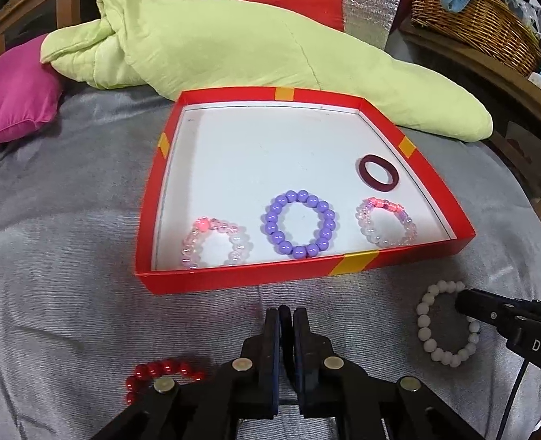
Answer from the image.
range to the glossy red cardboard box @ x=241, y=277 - 14.4 cm
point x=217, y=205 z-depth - 19.4 cm
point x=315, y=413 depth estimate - 6.0 cm
